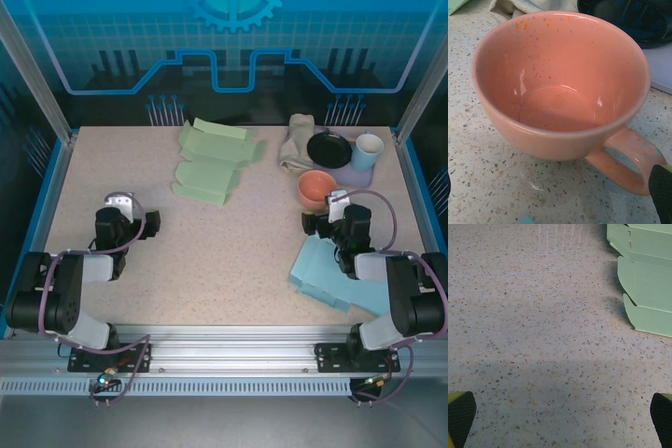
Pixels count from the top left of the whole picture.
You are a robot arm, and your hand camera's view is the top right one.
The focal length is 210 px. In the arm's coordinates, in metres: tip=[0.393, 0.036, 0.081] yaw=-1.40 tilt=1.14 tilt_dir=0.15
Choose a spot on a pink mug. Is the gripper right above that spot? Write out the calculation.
Pink mug: pixel (561, 87)
Where the gripper would land: (545, 210)
Gap right in the image ≈ 0.015 m
Gap up in the image ≈ 0.106 m
Image right, in the arm's axes = (cos(yaw), sin(yaw)) = (cos(-1.40), sin(-1.40)) = (0.170, -0.985)
Image up, in the arm's axes = (-sin(yaw), cos(yaw)) = (0.985, 0.170)
Move = gap right × image right + gap up × image up = 0.015 × (0.170, -0.985) + 0.106 × (0.985, 0.170) = (0.107, 0.003) m
Target = tip + move = (0.393, 0.036) + (0.107, 0.003) = (0.500, 0.039) m
Length of the move = √(0.107² + 0.003²) = 0.107 m
Lined up (within 0.02 m)? 0.107 ≥ 0.02, so no
